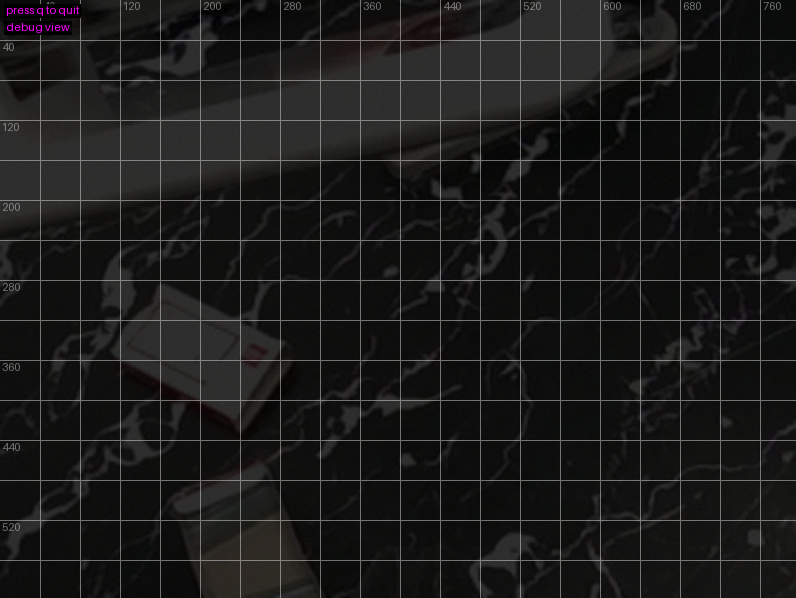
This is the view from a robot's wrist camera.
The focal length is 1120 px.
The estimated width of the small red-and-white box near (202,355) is 4 centimeters.
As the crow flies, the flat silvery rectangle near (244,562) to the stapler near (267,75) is 32 centimeters.
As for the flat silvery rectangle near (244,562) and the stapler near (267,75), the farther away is the flat silvery rectangle.
